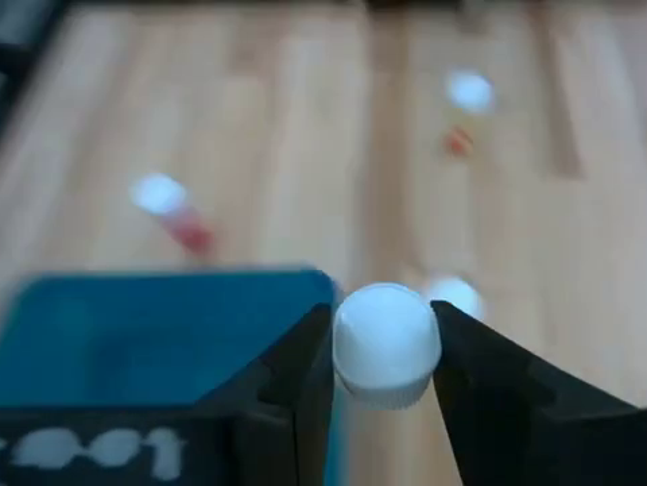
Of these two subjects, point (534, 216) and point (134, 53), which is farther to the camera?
point (134, 53)

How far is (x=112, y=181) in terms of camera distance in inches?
14.61

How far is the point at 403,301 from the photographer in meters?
0.098

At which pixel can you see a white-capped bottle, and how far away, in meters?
[383, 343], 0.093 meters

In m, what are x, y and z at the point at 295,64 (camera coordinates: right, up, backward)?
(-0.026, 0.168, -0.413)

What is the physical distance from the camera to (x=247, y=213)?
34.0 centimetres

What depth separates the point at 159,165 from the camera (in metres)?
0.373

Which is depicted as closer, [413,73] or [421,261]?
[421,261]

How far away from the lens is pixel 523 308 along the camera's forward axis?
278 mm

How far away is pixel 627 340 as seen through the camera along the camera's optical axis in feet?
0.854

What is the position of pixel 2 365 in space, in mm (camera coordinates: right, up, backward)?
(-168, -64, -235)

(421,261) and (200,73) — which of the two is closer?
(421,261)

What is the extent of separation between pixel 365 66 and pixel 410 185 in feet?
0.451

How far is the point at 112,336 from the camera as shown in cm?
30.3

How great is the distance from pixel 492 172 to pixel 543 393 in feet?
0.972

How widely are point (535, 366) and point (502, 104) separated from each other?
340mm

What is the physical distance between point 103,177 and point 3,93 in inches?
5.90

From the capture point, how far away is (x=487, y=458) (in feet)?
0.230
